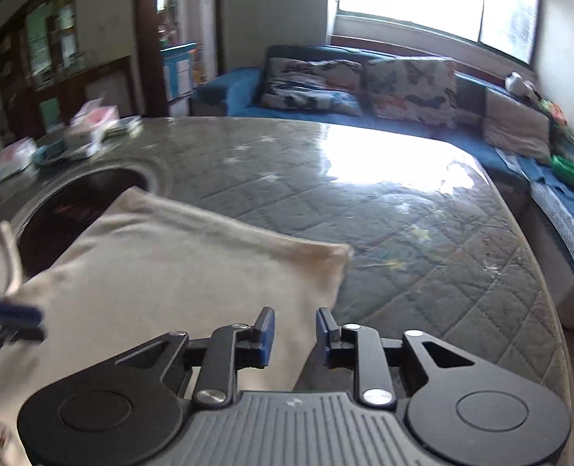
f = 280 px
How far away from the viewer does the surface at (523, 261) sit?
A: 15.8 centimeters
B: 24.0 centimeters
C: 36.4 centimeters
B
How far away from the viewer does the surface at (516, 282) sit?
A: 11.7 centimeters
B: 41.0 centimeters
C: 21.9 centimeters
C
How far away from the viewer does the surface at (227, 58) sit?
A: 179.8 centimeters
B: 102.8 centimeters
A
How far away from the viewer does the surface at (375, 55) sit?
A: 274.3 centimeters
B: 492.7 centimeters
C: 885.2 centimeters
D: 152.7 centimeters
D
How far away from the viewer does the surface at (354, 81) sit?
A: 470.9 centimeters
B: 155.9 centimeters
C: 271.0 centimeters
B
